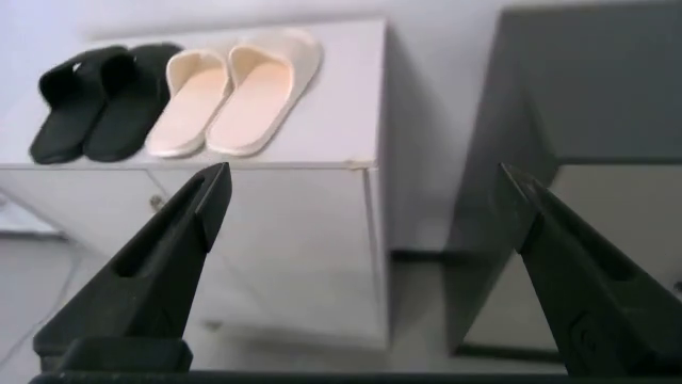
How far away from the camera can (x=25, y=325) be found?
1.052 metres

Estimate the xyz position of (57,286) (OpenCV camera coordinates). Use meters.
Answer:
(-0.909, 0.310, 1.108)

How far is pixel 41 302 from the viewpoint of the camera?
1085mm

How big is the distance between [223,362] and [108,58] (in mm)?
801

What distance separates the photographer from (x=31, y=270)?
1.147 meters

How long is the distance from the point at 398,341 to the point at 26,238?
131.8 centimetres

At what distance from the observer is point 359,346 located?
3.053ft

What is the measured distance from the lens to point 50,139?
1.367ft

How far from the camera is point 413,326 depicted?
941 millimetres

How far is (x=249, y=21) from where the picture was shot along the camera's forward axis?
1.802ft

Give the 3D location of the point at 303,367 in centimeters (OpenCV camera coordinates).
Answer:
(-9.4, 46.3, 90.4)

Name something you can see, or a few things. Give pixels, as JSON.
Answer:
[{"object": "cream slippers", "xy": [237, 91]}]

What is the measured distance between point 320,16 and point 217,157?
301 mm

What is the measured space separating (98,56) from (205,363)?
2.631 feet

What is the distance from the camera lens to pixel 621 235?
0.413 m
